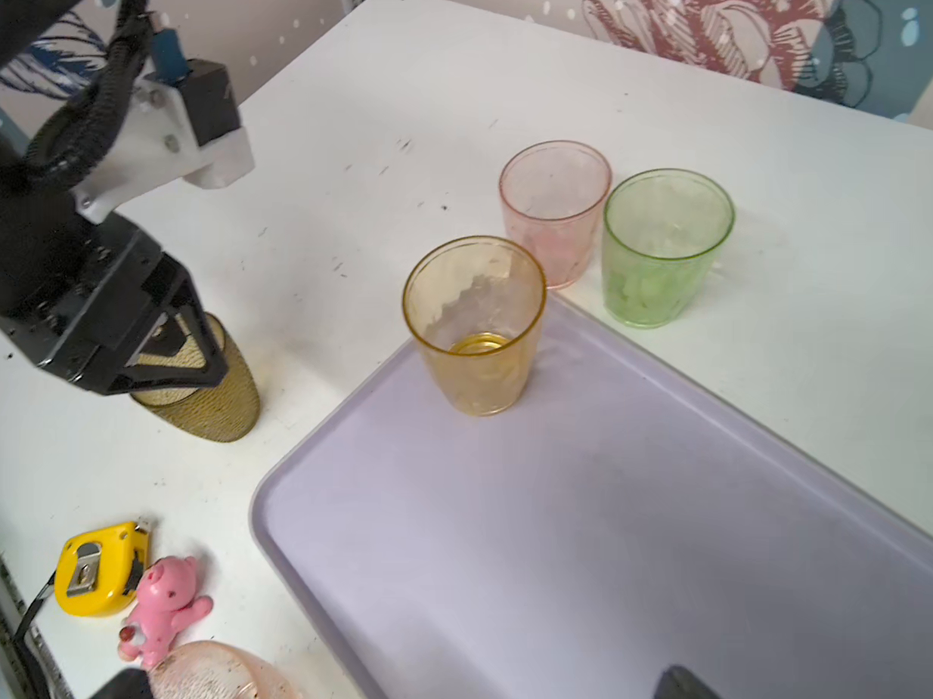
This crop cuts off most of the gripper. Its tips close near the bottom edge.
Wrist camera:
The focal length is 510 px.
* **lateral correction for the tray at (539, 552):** right
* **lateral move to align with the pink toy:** left by 15cm
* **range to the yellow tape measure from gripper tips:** 32cm
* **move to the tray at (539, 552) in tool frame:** right by 9cm, down by 13cm, forward by 18cm
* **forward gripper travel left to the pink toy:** 17cm
